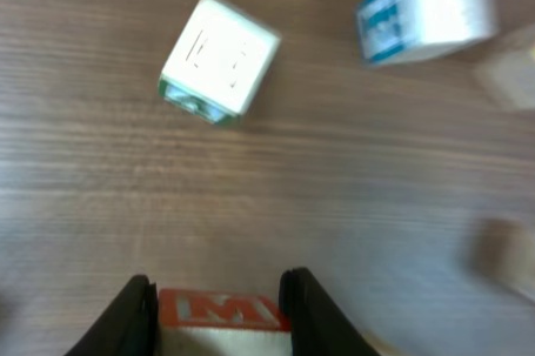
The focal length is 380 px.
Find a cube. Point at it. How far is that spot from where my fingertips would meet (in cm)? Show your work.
Where the fingertips would meet: pixel (215, 293), depth ≈ 9.5 cm
Cube: pixel (225, 47), depth ≈ 13.5 cm
Forward = object depth − fingertip depth = 13.5 − 9.5 = 4.0 cm
Right of the fingertips ≈ 0.3 cm
Down from the fingertips ≈ -7.3 cm
Distance = √(forward² + right² + down²) = √(4.0² + 0.3² + (-7.3)²) = 8.3 cm
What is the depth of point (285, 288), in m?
0.09
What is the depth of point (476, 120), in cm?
18.8
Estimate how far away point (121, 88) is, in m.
0.16
